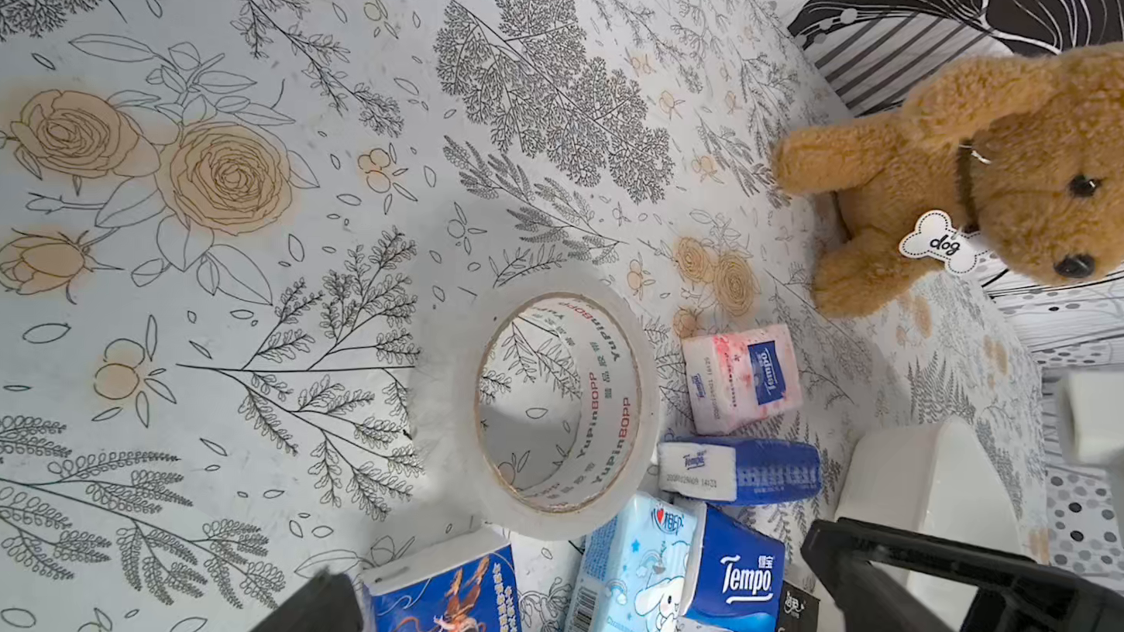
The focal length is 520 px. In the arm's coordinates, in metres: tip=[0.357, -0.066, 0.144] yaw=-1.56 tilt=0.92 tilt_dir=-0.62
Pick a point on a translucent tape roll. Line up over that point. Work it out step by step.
Translucent tape roll: pixel (534, 395)
Where the gripper would land: (372, 505)
Error right in the picture ≈ 0.070 m
Error up in the picture ≈ 0.040 m
Picture right, in the arm's axes = (cos(yaw), sin(yaw)) = (cos(-1.56), sin(-1.56)) = (0.011, -1.000)
Picture up, in the arm's axes = (-sin(yaw), cos(yaw)) = (1.000, 0.011)
Move = error right × picture right + error up × picture up = 0.070 × (0.011, -1.000) + 0.040 × (1.000, 0.011) = (0.041, -0.070) m
New position = tip + move = (0.357, -0.066) + (0.041, -0.070) = (0.398, -0.136) m
Length of the move = √(0.041² + (-0.070)²) = 0.081 m
Lined up before the move (within 0.02 m)? 0.081 ≥ 0.02, so no
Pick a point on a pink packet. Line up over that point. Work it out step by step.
Pink packet: pixel (741, 365)
Where the gripper would land: (372, 505)
Error right in the picture ≈ 0.188 m
Error up in the picture ≈ 0.058 m
Picture right, in the arm's axes = (cos(yaw), sin(yaw)) = (cos(-1.56), sin(-1.56)) = (0.011, -1.000)
Picture up, in the arm's axes = (-sin(yaw), cos(yaw)) = (1.000, 0.011)
Move = error right × picture right + error up × picture up = 0.188 × (0.011, -1.000) + 0.058 × (1.000, 0.011) = (0.060, -0.187) m
New position = tip + move = (0.357, -0.066) + (0.060, -0.187) = (0.417, -0.253) m
Length of the move = √(0.060² + (-0.187)²) = 0.196 m
Lined up before the move (within 0.02 m)? 0.196 ≥ 0.02, so no
